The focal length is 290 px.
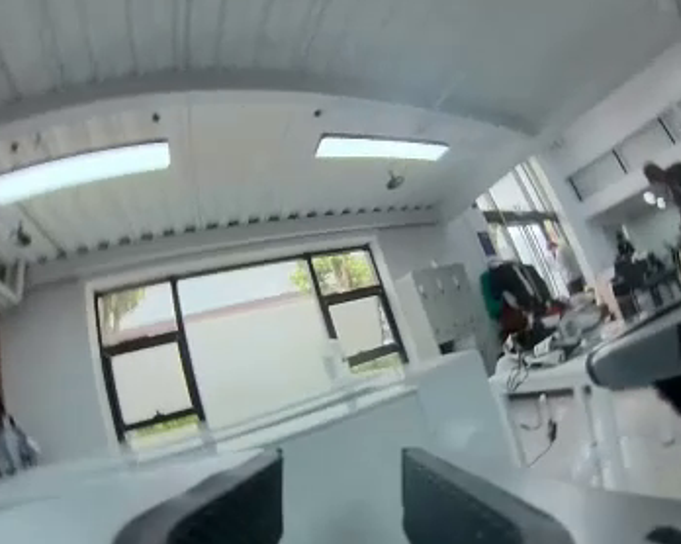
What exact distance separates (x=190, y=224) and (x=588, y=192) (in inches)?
325.42

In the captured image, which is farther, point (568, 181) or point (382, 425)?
point (568, 181)

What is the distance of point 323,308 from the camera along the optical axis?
11.904 feet

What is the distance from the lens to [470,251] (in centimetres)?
457.2

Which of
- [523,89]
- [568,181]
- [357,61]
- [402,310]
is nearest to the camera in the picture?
[357,61]

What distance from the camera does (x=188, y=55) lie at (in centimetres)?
142.5

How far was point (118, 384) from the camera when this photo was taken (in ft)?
8.186

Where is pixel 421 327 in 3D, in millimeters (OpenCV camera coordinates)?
(956, 647, 3351)

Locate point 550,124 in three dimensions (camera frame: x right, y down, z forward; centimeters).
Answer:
(220.1, -162.5, 262.8)

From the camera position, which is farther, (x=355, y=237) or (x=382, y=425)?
(x=355, y=237)

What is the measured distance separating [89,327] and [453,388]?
346.0 cm

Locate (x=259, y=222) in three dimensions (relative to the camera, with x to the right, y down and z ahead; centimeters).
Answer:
(-94.4, -59.3, 339.8)

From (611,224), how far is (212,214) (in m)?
9.293

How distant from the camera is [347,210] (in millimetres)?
3831

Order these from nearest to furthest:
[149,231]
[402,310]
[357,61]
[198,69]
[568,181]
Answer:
1. [198,69]
2. [357,61]
3. [149,231]
4. [402,310]
5. [568,181]

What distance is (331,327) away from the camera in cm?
356.3

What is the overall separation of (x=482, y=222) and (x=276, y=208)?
3.635 m

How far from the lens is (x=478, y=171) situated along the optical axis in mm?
3614

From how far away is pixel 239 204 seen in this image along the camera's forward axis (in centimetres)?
298.4

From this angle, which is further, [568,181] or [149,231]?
[568,181]

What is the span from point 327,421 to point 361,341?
3609 millimetres

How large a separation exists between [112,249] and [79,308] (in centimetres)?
70.1

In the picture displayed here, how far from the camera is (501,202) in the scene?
5401 mm
